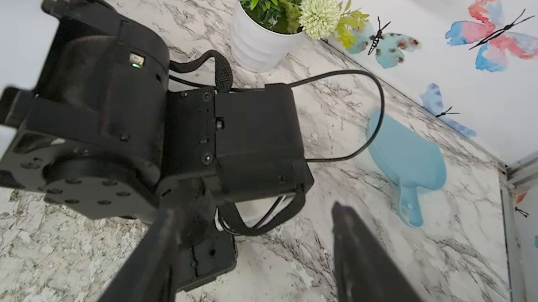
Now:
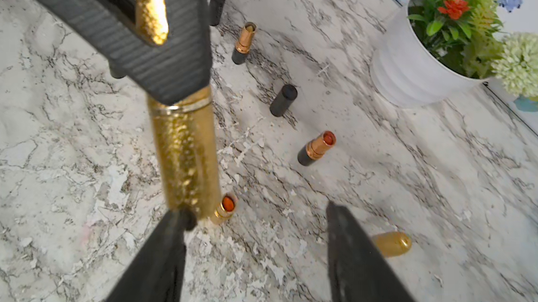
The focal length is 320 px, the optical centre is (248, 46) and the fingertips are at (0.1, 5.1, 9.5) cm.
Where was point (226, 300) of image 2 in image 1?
[124, 254]
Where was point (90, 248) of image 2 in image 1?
out of view
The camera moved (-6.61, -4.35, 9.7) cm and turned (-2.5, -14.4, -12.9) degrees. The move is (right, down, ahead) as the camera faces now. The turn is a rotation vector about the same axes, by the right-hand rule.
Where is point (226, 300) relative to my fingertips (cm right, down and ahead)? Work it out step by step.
Same point in image 1: (124, 254)
Lens distortion: small
With the camera's turn undone = (124, 254) rotated by (2.5, 14.4, 12.9) degrees = (175, 199)
Shift in y = 199 - 300 = -101 px
Pixels from centre = 199 - 46 = 153 px
Depth = (focal length · move down - pixels from centre · move ahead) / shift = (320 · (-4.35) - 153 · 9.7) / (-101) = (-1392 - 1484.1) / (-101) = -2876.1 / (-101) = 28.5 cm
Right of the camera ≈ -1.9 cm
Down from the camera ≈ 21.2 cm
From the fingertips = (right, down, depth) - fingertips = (-1.9, 21.2, 28.5) - (0.1, 5.1, 9.5) = (-2.0, 16.1, 19.0) cm
Between the fingers? no
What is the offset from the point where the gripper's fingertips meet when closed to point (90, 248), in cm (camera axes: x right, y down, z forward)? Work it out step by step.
Same point in image 1: out of view, so can't triangulate
Estimated depth ≈ 28.1 cm
Right of the camera ≈ -13.9 cm
Down from the camera ≈ 16.6 cm
From the fingertips = (right, down, depth) - fingertips = (-13.9, 16.6, 28.1) - (0.1, 5.1, 9.5) = (-14.0, 11.5, 18.6) cm
Between the fingers? no
